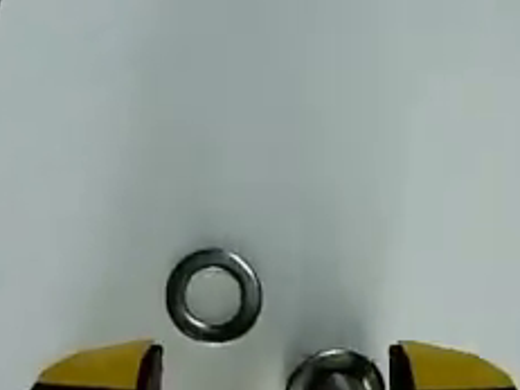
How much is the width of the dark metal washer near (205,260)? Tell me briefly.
For the dark metal washer near (205,260), the width is 3.6 cm.

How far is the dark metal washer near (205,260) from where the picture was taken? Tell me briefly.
The distance between the lens and the dark metal washer near (205,260) is 17.9 cm.

